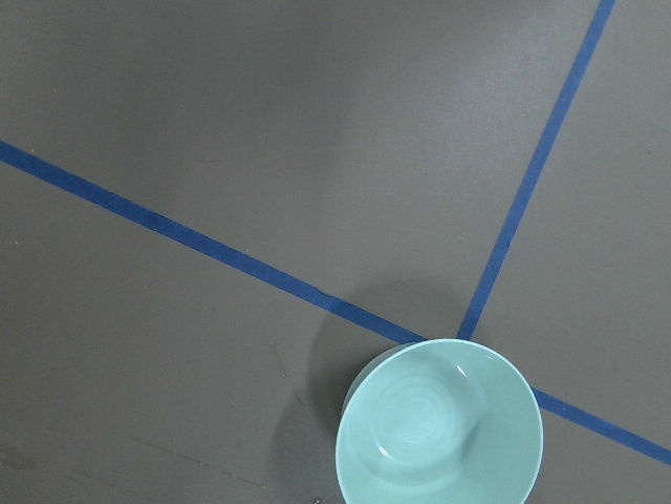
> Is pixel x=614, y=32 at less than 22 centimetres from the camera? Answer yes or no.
No
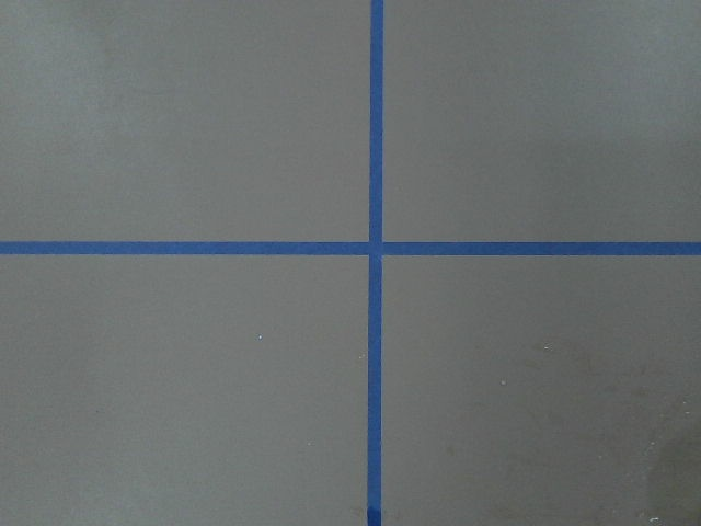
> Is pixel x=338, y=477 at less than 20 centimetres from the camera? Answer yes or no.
No
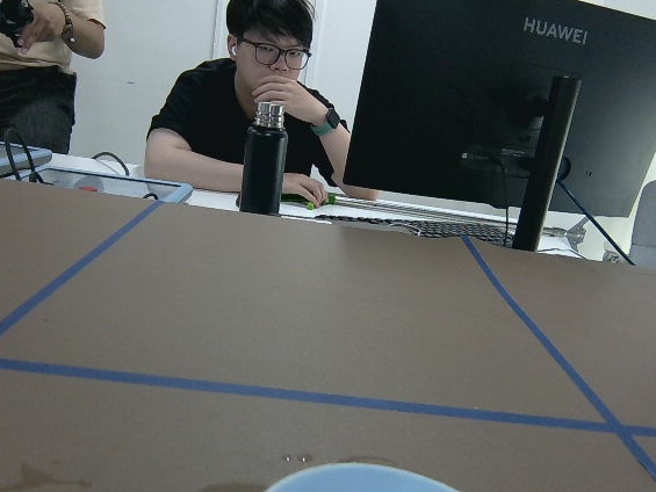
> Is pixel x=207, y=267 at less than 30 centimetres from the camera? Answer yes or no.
No
